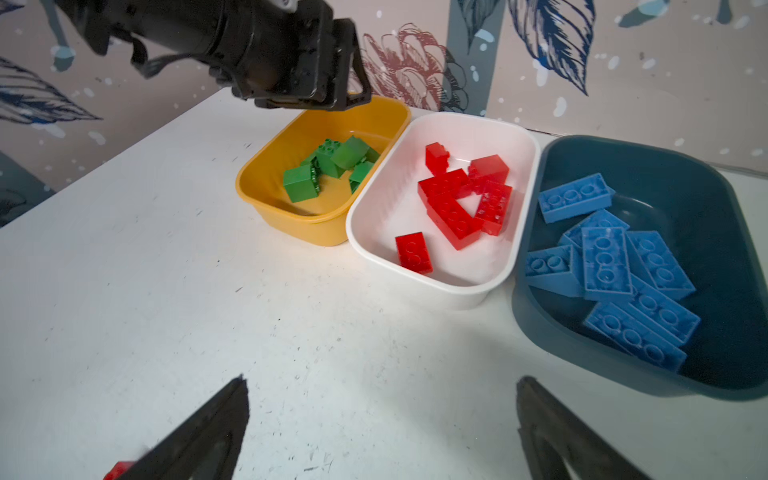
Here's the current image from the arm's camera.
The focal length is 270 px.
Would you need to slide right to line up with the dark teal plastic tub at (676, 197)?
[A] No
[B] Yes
B
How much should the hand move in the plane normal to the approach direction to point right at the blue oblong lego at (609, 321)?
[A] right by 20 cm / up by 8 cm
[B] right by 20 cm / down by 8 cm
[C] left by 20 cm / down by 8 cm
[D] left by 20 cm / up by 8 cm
B
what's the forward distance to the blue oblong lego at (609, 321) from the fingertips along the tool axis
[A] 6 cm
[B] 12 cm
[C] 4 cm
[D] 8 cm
B
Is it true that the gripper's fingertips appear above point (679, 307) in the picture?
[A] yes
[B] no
B
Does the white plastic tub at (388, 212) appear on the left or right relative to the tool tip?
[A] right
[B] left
A
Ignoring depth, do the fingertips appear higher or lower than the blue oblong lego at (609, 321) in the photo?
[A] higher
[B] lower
B
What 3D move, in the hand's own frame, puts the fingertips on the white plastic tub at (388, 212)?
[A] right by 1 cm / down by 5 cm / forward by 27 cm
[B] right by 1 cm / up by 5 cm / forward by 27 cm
A
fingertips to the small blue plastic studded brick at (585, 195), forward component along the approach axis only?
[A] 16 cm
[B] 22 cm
B
